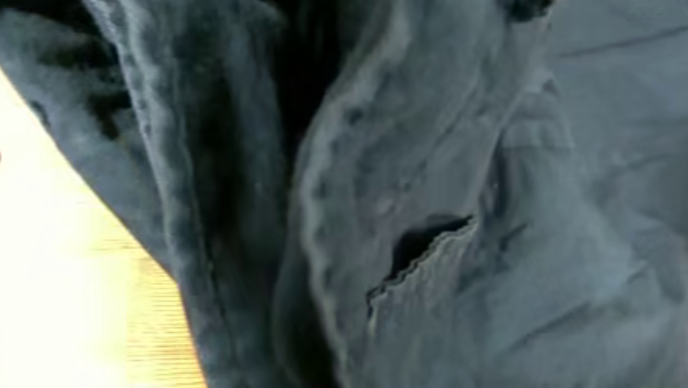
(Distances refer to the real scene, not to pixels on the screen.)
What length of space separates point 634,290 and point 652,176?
0.255 ft

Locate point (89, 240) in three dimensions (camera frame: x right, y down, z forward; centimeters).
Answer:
(-12.5, 2.3, 24.4)

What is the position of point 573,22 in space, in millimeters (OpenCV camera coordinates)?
(145, -108, 330)

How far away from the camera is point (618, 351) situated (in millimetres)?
300

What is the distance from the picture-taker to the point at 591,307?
302 mm

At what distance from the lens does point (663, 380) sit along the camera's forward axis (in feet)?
0.997

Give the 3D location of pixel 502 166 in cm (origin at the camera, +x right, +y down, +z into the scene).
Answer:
(9.0, -1.5, 29.2)

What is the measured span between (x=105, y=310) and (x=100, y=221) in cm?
4.4

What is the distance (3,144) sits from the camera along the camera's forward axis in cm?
23.8

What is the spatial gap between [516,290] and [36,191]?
0.847ft

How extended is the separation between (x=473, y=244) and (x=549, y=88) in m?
0.113

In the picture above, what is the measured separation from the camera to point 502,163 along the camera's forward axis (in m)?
0.292

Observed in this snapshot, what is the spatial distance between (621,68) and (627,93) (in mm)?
17

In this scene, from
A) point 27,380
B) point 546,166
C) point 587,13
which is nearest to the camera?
point 27,380

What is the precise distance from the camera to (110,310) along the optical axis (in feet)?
0.800

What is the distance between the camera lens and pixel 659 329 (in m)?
0.310

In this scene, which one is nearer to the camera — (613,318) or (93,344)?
(93,344)

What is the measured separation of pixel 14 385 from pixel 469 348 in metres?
0.228

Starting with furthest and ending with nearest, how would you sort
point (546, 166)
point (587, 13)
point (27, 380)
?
point (587, 13) → point (546, 166) → point (27, 380)

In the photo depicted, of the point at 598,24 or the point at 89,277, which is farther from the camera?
the point at 598,24

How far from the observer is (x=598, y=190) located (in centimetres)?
32.0

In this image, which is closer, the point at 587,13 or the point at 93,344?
the point at 93,344

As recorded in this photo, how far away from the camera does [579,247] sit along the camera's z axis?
30.5 cm
